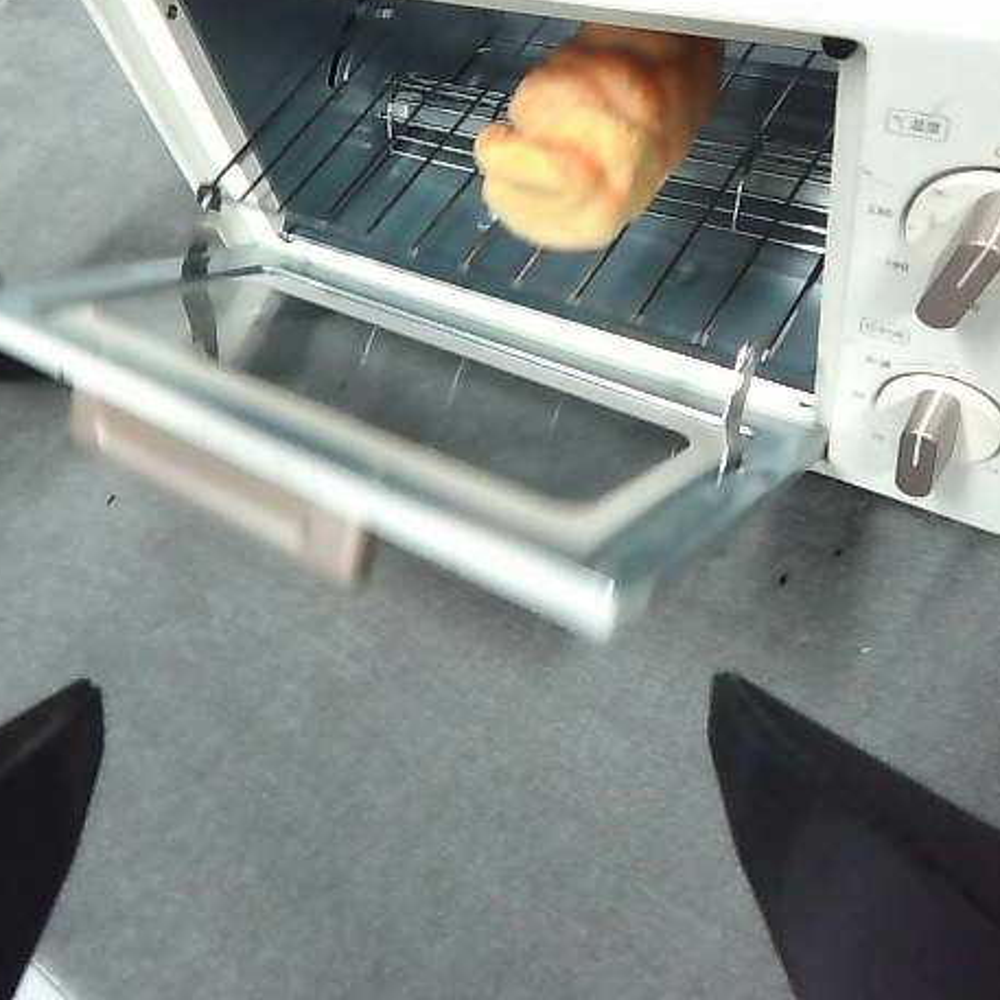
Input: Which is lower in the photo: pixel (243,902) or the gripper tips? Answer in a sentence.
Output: Pixel (243,902) is lower in the photo.
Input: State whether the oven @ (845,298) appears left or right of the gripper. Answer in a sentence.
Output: The answer is right.
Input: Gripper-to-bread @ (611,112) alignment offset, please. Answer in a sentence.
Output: You'd go 69 mm to the right and 64 mm up.
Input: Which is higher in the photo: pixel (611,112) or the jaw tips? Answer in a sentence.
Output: Pixel (611,112) is higher in the photo.
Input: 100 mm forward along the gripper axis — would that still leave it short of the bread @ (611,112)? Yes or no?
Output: Yes.
